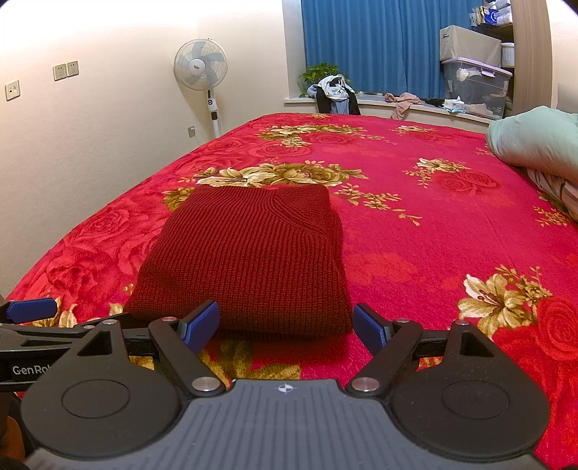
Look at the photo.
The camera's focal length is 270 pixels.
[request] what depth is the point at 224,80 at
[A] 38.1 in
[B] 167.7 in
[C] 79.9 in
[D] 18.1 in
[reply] C
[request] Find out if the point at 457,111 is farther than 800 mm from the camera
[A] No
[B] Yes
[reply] B
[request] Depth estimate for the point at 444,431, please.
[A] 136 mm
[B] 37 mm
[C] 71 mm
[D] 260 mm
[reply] B
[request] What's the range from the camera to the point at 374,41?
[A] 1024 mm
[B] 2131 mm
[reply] B
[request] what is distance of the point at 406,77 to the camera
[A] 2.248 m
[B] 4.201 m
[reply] A
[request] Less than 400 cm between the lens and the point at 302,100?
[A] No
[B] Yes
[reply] B
